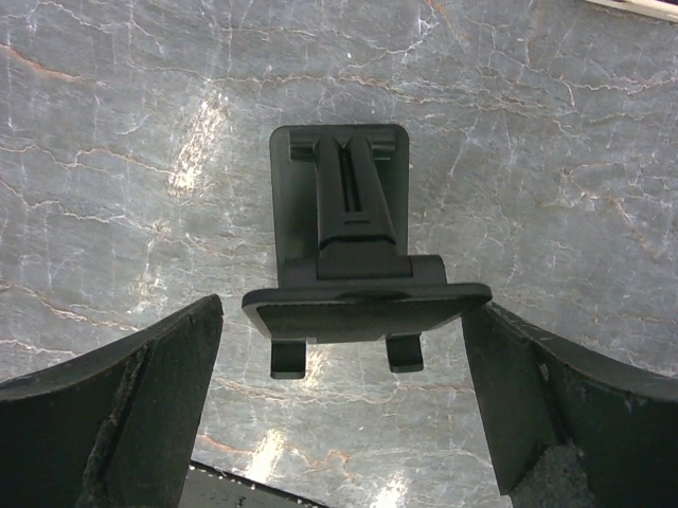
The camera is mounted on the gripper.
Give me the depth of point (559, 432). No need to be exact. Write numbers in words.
eight centimetres
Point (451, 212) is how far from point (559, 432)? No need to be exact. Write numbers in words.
sixteen centimetres
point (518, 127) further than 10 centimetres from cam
yes
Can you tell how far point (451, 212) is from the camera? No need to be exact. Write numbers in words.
twenty-three centimetres
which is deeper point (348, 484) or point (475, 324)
point (348, 484)
